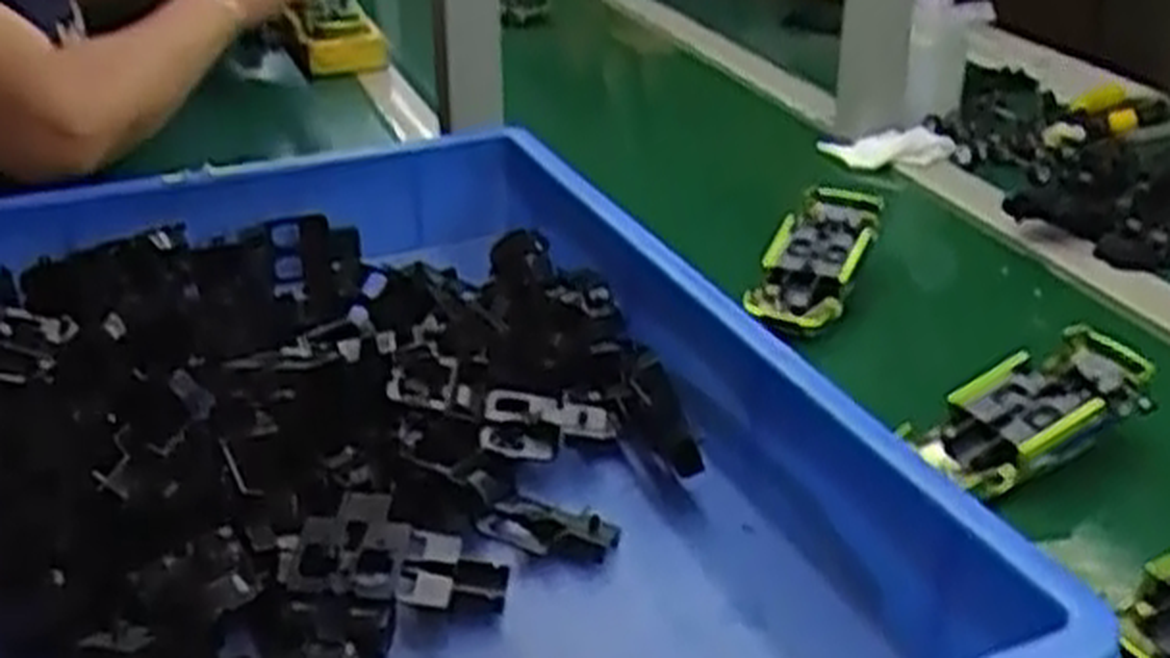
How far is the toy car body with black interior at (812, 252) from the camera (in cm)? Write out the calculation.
Edges: (849, 189), (779, 331)
True span: about 10.2 cm
Apparent span = sqrt((849 - 779)^2 + (331 - 189)^2) = 158 px
Focal length: about 1240 px
Distance = focal length * true span / apparent span = 1240 * 10.2 / 158 = 80.1 cm
